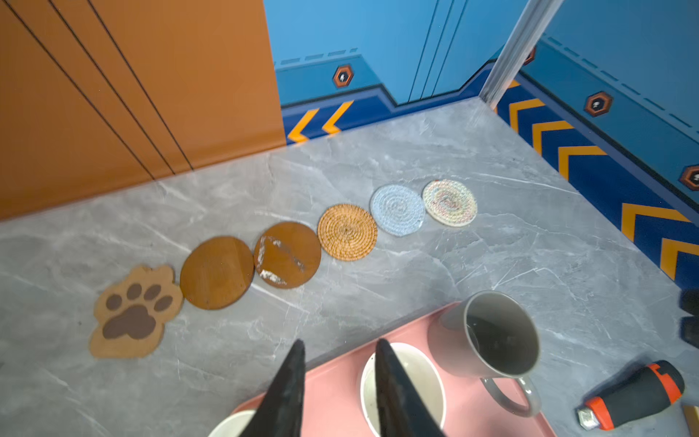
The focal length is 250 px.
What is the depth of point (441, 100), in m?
0.67
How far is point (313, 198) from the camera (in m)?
0.47
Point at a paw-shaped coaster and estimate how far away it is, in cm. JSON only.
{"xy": [134, 307], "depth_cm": 35.3}
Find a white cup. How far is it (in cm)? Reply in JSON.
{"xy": [421, 370], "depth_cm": 26.2}
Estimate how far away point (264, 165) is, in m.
0.51
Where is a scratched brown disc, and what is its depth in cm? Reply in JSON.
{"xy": [287, 249], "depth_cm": 40.6}
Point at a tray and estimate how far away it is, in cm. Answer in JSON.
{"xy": [333, 416], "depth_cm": 30.7}
